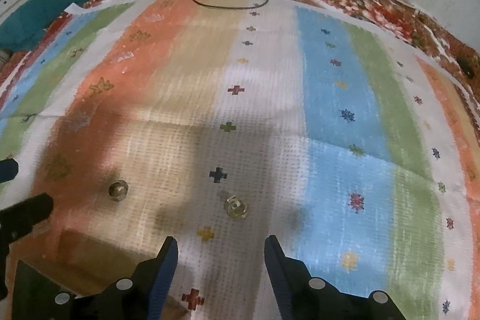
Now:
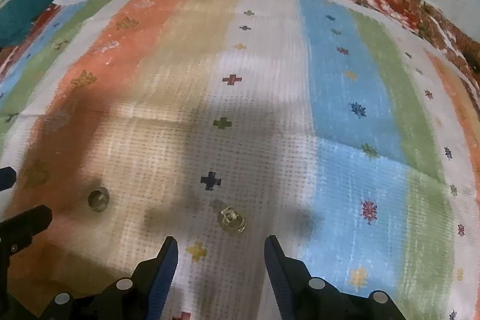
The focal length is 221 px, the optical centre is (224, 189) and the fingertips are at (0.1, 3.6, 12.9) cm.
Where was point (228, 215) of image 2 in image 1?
[233, 203]
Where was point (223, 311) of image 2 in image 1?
[228, 286]
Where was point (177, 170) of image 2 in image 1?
[189, 166]
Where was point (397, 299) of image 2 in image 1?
[388, 285]
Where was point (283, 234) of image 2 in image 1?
[279, 219]
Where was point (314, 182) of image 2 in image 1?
[306, 175]
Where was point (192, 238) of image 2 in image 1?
[201, 223]
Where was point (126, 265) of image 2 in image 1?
[142, 247]
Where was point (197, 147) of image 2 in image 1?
[206, 147]
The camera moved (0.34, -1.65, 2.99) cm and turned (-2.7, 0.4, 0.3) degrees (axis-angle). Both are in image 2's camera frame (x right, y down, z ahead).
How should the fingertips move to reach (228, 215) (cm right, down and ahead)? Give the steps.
Same point in image 1: (233, 203)
Lens distortion: small
Without the rotation = (233, 203) rotated by (2.7, -0.4, -0.3) degrees = (231, 193)
Disparity in y = 193 − 215 = -22 px
Pixels from centre = 193 − 189 = 4 px
Depth = (focal length × move down − pixels from centre × move ahead) / disparity = (221 × (-1.65) − 4 × 2.99) / (-22) = (-364.65 − 11.96) / (-22) = -376.61 / (-22) = 17.1 cm
Right of the camera = (x − centre x) × depth / focal length = (228 − 224) × 17.1 / 221 = 0.3 cm
Down from the camera = (y − centre y) × depth / focal length = (215 − 189) × 17.1 / 221 = 2.0 cm
From the fingertips = (right, down, depth) − fingertips = (0.3, 2.0, 17.1) − (0.1, 3.6, 12.9) = (0.2, -1.6, 4.2) cm
If I closed now, would that point be between the fingertips? no
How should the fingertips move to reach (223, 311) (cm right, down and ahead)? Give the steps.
Same point in image 1: (228, 286)
Lens distortion: too large to triangulate
Depth by eye ≈ 14.3 cm
Right of the camera ≈ -0.1 cm
Down from the camera ≈ 8.8 cm
From the fingertips = (right, down, depth) − fingertips = (-0.1, 8.8, 14.3) − (0.1, 3.6, 12.9) = (-0.2, 5.2, 1.4) cm
If I closed now, would that point be between the fingertips? no
